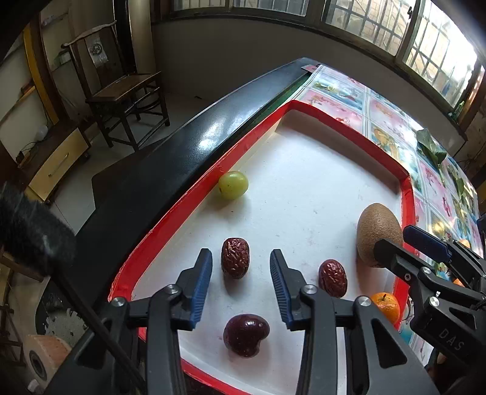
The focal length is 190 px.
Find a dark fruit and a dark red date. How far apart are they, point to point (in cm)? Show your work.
Dark fruit: at (243, 334), depth ≈ 9.1 cm
Dark red date: at (235, 251), depth ≈ 12.4 cm
Offset across the image ≈ 4.4 cm
Depth offset = 12.4 - 9.1 = 3.3 cm
Distance = sqrt(offset across the image^2 + depth offset^2) = sqrt(4.4^2 + 3.3^2) = 5.5 cm
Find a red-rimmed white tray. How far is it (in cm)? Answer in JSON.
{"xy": [313, 172], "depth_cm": 19.1}
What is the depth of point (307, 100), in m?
0.286
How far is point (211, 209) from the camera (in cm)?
15.7
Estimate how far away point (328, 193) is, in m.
0.179
